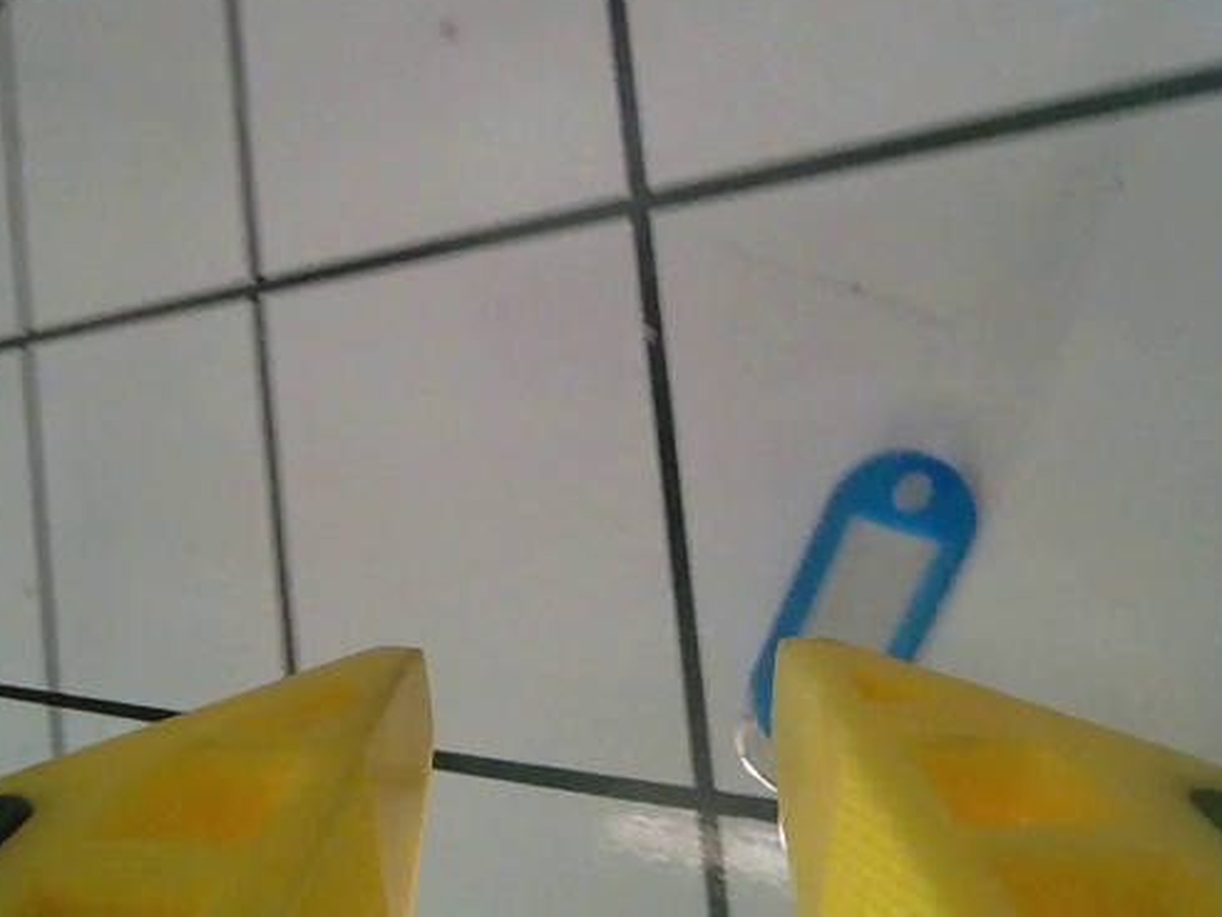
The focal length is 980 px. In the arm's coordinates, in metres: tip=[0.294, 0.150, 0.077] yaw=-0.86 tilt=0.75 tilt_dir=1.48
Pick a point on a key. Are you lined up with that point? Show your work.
Key: at (868, 580)
Where the gripper would land, going straight down: (839, 570)
Error right in the picture ≈ 0.004 m
Error up in the picture ≈ -0.001 m
Picture right, in the arm's axes = (cos(yaw), sin(yaw)) = (cos(-0.86), sin(-0.86)) = (0.652, -0.758)
Picture up, in the arm's axes = (-sin(yaw), cos(yaw)) = (0.758, 0.652)
Move = error right · picture right + error up · picture up = 0.004 · (0.652, -0.758) + (-0.001) · (0.758, 0.652) = (0.002, -0.004) m
Goal = tip + move = (0.294, 0.150) + (0.002, -0.004) = (0.296, 0.146) m
Length of the move = √(0.002² + (-0.004)²) = 0.004 m
Lined up (within 0.02 m)? 0.004 < 0.02, so yes
